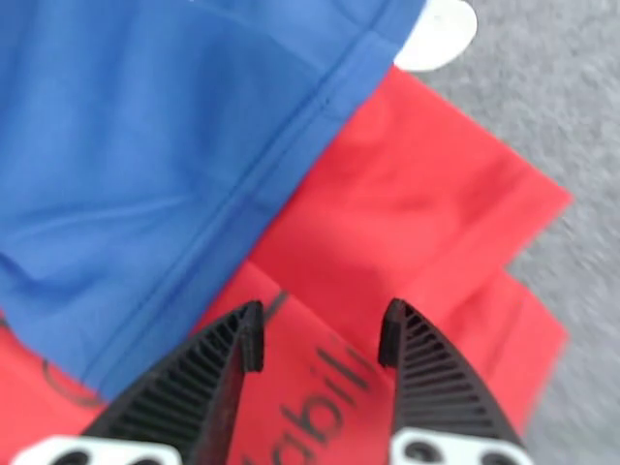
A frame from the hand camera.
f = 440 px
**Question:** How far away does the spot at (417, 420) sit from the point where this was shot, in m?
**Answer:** ~0.082 m

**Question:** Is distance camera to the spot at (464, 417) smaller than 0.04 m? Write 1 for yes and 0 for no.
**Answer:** 0

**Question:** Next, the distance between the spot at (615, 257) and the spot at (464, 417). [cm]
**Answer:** ~14.3 cm

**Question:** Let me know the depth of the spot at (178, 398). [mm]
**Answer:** ~88 mm

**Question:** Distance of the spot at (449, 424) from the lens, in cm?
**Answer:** ~8.1 cm

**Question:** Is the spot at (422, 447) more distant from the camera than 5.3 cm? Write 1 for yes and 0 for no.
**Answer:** 1

